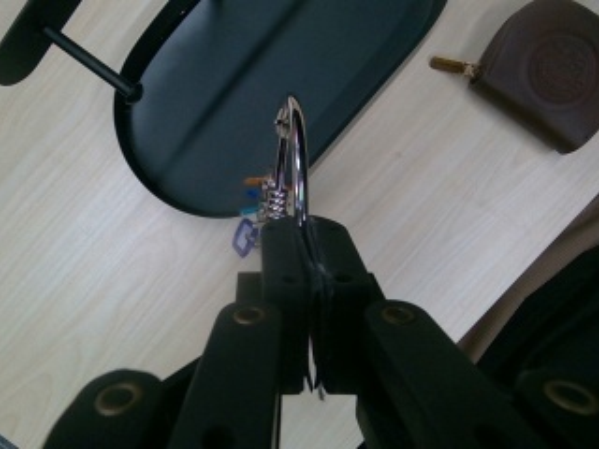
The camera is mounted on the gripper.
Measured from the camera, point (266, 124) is 0.323 m away.
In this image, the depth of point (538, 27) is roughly 0.316 m.
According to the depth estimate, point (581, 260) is 0.427 m from the camera.
